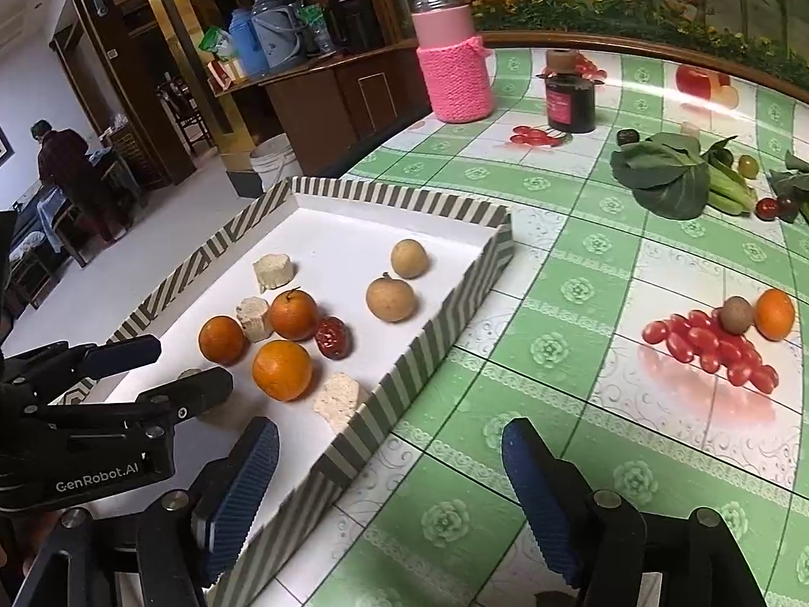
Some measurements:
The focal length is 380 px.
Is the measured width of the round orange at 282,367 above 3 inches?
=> no
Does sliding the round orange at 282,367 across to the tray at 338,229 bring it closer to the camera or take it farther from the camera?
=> farther
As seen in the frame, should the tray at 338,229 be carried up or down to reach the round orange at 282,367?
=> down
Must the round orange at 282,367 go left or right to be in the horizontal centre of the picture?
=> right
